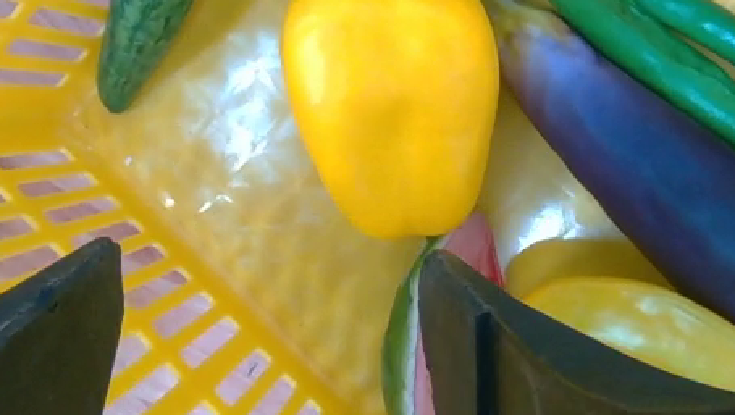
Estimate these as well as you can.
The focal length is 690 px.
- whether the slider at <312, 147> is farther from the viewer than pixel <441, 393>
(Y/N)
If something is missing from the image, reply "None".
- None
- I want to know how far pixel <20, 146> is from the camera. Give it in millimetres. Use a full sentence.
- From the viewpoint of this photo, pixel <20, 146> is 260 millimetres away.
- Where in the image can you see any pepper? If something is missing from the image, reply "None".
- <391, 97>
- Pixel <125, 272> closer than 100 millimetres to the lens? (Y/N)
- N
- Camera distance of the eggplant at <703, 194>? Give it in millimetres. Use a full sentence. If something is missing from the image, reply "None".
- The range from the camera to the eggplant at <703, 194> is 225 millimetres.
